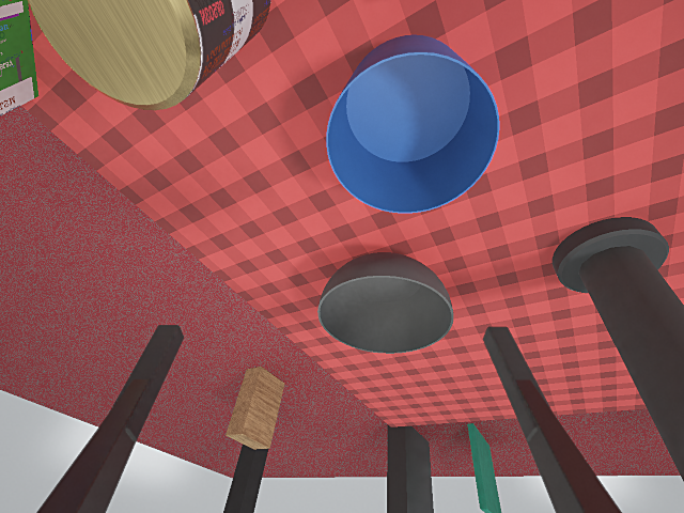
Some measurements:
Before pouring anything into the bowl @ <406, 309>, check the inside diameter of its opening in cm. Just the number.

13.8

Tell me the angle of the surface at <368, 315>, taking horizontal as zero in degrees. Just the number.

54

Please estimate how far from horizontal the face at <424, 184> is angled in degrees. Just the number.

84

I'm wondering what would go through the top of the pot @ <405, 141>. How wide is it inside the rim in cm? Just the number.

10.3

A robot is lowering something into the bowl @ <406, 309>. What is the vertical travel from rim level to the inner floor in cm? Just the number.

5.6

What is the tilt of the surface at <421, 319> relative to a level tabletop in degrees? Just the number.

63

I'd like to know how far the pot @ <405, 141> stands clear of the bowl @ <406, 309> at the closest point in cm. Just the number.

7.8

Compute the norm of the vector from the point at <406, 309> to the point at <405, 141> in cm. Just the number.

21.9

